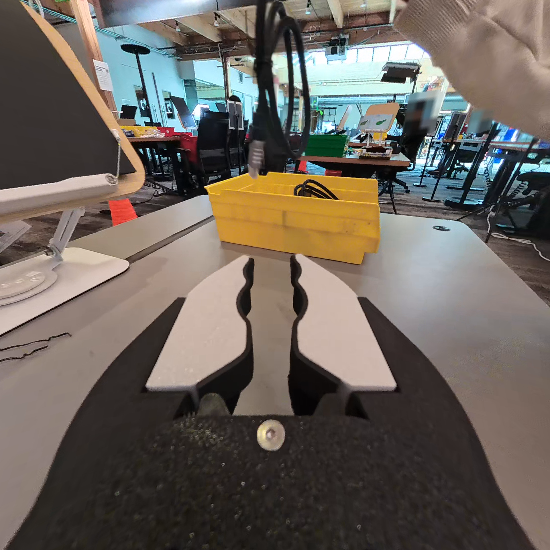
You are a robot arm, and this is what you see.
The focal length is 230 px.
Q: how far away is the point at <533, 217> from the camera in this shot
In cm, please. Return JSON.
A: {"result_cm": 228.1}
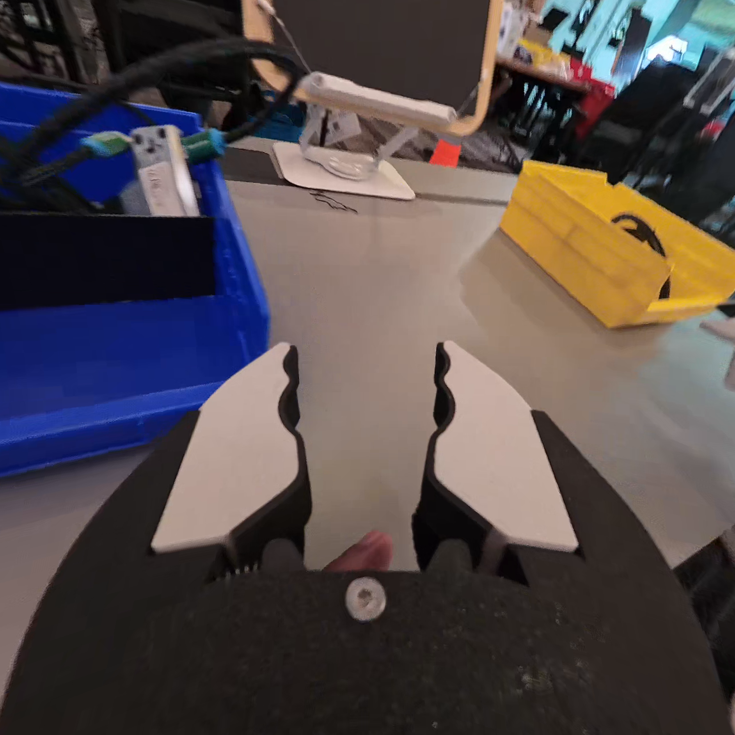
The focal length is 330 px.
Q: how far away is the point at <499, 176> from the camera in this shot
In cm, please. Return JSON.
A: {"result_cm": 78.9}
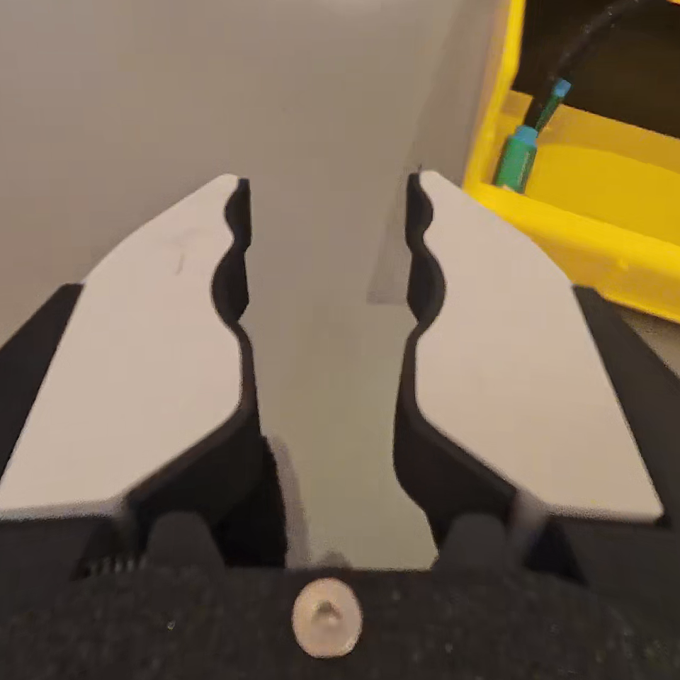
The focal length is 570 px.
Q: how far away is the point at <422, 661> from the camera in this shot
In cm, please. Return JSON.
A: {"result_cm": 5.3}
